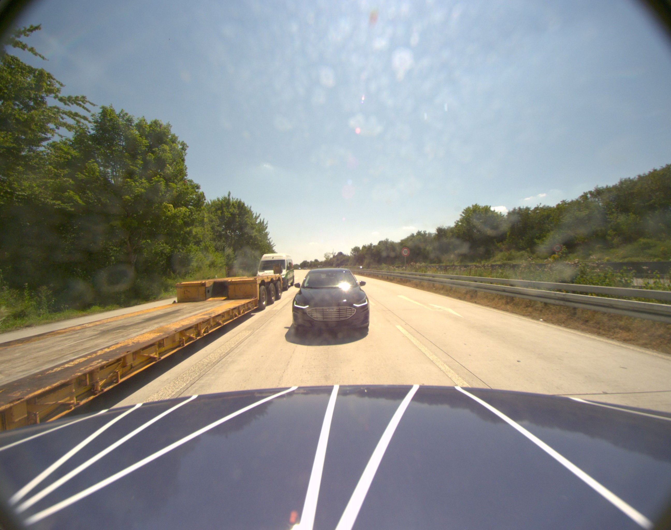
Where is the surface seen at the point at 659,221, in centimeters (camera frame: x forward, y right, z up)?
(1659, 2276, 321)

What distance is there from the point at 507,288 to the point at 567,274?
170cm

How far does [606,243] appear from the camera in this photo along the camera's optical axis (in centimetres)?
1954

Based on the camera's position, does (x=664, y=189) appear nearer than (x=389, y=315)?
No

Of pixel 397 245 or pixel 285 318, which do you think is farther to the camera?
pixel 397 245

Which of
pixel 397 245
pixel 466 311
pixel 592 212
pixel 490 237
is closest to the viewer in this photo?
pixel 466 311

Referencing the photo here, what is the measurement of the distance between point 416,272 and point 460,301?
9258 millimetres

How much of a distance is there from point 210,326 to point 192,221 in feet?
46.9

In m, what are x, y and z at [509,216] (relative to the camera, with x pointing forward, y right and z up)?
(30.36, 22.28, 6.63)

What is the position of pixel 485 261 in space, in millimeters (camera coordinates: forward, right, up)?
(29699, 18693, 802)

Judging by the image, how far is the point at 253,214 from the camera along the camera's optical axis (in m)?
41.2

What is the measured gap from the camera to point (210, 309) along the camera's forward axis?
691 cm

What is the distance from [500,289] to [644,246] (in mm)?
17389

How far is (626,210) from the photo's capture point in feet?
65.3

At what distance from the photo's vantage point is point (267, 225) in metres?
43.4

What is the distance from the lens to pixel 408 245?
178 feet

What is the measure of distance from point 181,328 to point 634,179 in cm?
3265

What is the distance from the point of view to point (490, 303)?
8424 millimetres

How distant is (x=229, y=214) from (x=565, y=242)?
39.6 m

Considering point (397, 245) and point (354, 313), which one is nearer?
point (354, 313)

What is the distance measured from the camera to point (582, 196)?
870 inches

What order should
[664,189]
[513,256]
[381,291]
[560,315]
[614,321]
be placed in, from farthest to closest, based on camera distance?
[513,256] → [664,189] → [381,291] → [560,315] → [614,321]

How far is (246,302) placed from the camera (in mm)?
7893
